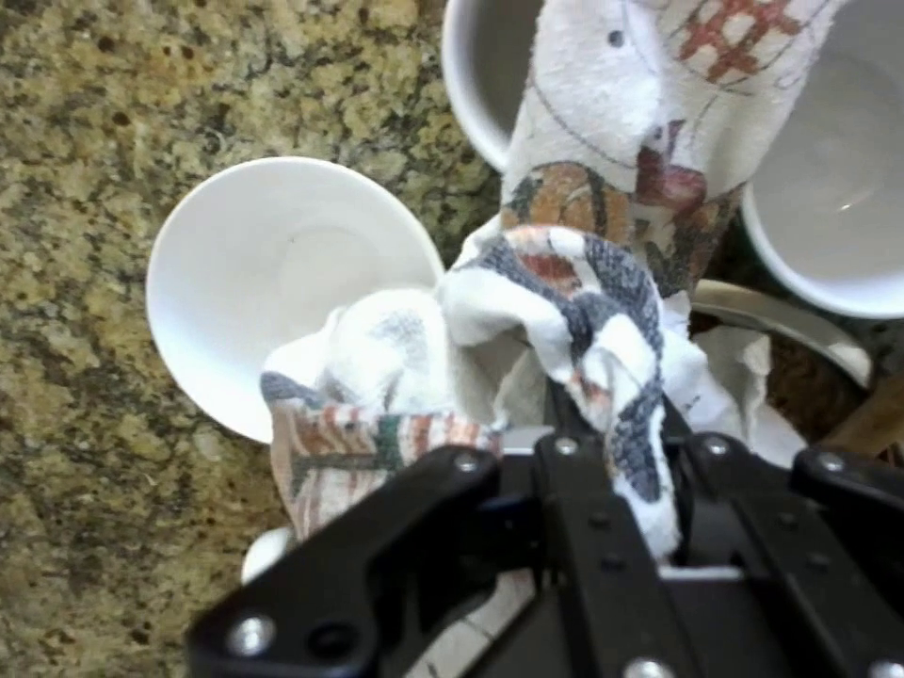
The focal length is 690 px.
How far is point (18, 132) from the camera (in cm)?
32.3
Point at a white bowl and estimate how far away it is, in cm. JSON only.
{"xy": [289, 236], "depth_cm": 31.7}
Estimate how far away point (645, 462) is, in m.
0.130
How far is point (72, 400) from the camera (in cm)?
37.0
